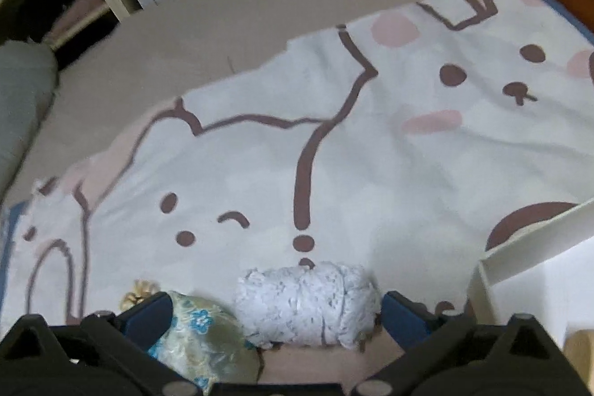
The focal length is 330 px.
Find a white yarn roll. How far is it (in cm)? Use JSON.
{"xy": [326, 304], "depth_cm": 15.3}
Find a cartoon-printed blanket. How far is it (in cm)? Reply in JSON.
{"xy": [407, 137], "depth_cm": 22.3}
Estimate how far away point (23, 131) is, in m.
0.58
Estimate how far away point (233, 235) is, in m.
0.24
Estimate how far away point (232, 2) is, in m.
0.54
